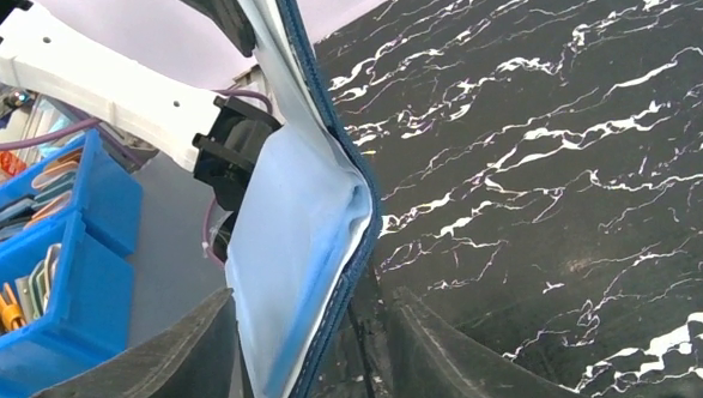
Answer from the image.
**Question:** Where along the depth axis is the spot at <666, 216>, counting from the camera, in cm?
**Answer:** 40.2

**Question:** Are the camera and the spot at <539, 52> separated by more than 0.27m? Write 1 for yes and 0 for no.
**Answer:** 1

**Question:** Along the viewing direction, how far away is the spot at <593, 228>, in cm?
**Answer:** 42.1

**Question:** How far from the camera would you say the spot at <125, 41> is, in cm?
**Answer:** 72.5

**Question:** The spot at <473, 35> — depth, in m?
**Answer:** 0.627

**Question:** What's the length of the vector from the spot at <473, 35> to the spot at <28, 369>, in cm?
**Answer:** 63.1

